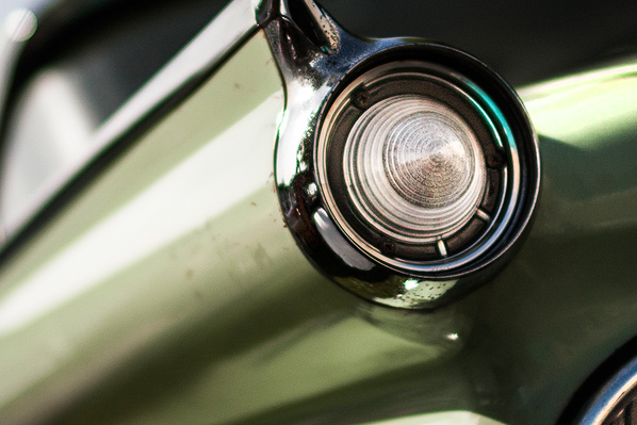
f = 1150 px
Q: quick q: the spot at <364, 227> farther from cam than the chrome trim strip at <158, 91>? (yes/no)
A: No.
Q: Looking at this photo, what's the depth of the chrome tail light housing? (in cm)
A: Looks like 58.4 centimeters.
Q: Of the spot at <460, 153> and the spot at <121, 300>, which sits deeper in the scene?
A: Probably the spot at <121, 300>.
Q: Find the depth of the clear glass lens at <413, 168>. (in cm)
A: The clear glass lens at <413, 168> sits about 58.4 centimeters away.
Q: How far into the scene is the spot at <460, 216>, counting from the camera? (in cm)
A: 59.0 centimeters.
Q: What is the true 3D distance from the spot at <364, 227> to the clear glass lens at <413, 168>? (in cm)
A: I get 3.9 centimeters.
